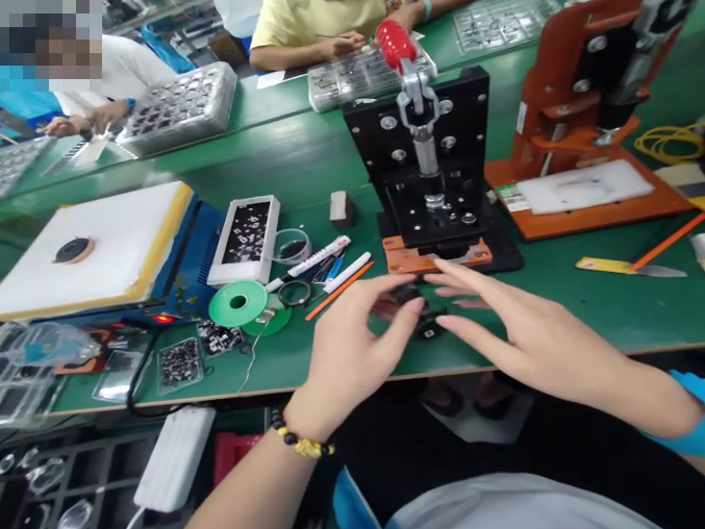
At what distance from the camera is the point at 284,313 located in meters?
0.422

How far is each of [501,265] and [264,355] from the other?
0.317 metres

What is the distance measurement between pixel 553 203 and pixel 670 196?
115 millimetres

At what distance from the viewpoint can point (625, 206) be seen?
0.354m

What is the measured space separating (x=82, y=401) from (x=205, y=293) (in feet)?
0.846

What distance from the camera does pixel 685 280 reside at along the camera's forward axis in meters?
0.323

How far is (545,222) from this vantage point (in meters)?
0.371

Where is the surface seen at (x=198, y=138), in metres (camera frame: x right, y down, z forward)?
(-0.377, -0.412, 0.764)

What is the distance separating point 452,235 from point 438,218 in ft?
0.098

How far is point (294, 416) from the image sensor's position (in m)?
0.275

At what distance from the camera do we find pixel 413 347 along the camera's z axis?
0.371m

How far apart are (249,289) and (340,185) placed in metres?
0.304

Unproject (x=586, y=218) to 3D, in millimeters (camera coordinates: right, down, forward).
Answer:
(263, -69, 361)

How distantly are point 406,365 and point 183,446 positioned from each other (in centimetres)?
36.4

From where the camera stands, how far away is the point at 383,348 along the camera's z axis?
0.260 m

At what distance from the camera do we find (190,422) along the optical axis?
0.493 metres

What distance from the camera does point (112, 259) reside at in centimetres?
36.2

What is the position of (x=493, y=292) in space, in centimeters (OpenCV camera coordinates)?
(10.5, 2.6, 24.4)
